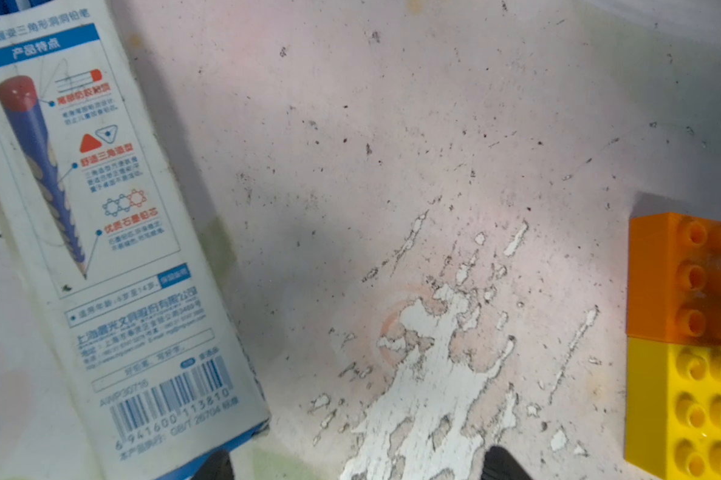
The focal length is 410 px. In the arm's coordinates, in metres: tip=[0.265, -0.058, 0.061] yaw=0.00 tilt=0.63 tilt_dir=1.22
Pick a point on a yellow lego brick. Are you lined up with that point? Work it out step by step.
Yellow lego brick: pixel (684, 420)
Where the gripper would land if it went straight down: (323, 390)
Gap right in the image ≈ 0.132 m
Gap up in the image ≈ -0.013 m
Image right, in the arm's axes = (cos(yaw), sin(yaw)) = (cos(0.00), sin(0.00)) = (1.000, 0.000)
Image up, in the arm's axes = (-sin(yaw), cos(yaw)) = (0.000, 1.000)
Move = gap right × image right + gap up × image up = 0.132 × (1.000, 0.000) + (-0.013) × (0.000, 1.000) = (0.132, -0.013) m
Target = tip + move = (0.265, -0.058) + (0.132, -0.013) = (0.397, -0.071) m
Length of the move = √(0.132² + (-0.013)²) = 0.133 m
Lined up (within 0.02 m)? 0.133 ≥ 0.02, so no
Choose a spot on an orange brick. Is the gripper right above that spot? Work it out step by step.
Orange brick: pixel (684, 284)
Where the gripper would land if it went straight down: (323, 390)
Gap right in the image ≈ 0.134 m
Gap up in the image ≈ 0.034 m
Image right, in the arm's axes = (cos(yaw), sin(yaw)) = (cos(0.00), sin(0.00)) = (1.000, 0.000)
Image up, in the arm's axes = (-sin(yaw), cos(yaw)) = (0.000, 1.000)
Move = gap right × image right + gap up × image up = 0.134 × (1.000, 0.000) + 0.034 × (0.000, 1.000) = (0.134, 0.034) m
Target = tip + move = (0.265, -0.058) + (0.134, 0.034) = (0.399, -0.024) m
Length of the move = √(0.134² + 0.034²) = 0.138 m
Lined up (within 0.02 m)? 0.138 ≥ 0.02, so no
